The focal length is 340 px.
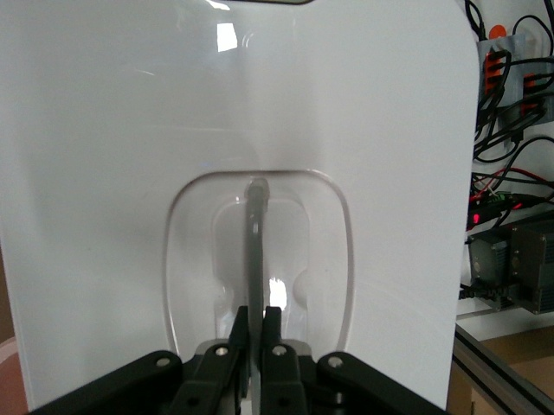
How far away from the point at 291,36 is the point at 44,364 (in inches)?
7.45

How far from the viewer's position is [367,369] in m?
0.107

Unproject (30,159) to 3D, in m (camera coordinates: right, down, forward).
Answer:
(-0.104, -0.022, 0.138)

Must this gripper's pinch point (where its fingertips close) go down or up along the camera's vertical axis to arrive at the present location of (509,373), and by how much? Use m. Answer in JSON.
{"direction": "down", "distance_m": 0.137}

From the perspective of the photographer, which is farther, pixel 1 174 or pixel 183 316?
pixel 183 316

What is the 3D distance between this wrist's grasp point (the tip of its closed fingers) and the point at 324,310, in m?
0.036

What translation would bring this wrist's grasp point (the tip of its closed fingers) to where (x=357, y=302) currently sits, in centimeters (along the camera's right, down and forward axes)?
(4.9, -1.6, 0.5)

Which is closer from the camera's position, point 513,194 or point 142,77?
point 142,77

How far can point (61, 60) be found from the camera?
13.3cm

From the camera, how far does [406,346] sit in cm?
17.9

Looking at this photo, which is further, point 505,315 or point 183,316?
point 505,315

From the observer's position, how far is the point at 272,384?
0.304 feet

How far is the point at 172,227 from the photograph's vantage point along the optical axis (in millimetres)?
155

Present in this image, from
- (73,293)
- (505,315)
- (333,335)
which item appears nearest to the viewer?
(73,293)

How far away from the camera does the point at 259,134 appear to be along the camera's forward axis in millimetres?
148

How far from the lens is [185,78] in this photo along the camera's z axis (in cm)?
14.0

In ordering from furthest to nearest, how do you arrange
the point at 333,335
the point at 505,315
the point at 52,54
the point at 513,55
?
1. the point at 505,315
2. the point at 513,55
3. the point at 333,335
4. the point at 52,54

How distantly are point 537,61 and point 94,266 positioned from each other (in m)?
0.592

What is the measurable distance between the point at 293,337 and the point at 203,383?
0.276ft

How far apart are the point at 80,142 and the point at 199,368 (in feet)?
0.345

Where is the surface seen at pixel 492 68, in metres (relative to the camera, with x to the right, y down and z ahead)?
(0.300, -0.202, 0.470)

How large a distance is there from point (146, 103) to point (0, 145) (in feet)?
0.199

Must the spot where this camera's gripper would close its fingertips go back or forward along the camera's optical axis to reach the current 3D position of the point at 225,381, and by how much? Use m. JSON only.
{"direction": "back", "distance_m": 0.068}

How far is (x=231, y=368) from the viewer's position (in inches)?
4.26

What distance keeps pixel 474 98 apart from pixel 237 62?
108 millimetres

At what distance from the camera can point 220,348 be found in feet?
0.392

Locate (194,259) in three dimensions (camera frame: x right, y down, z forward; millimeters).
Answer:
(-41, 23, 160)
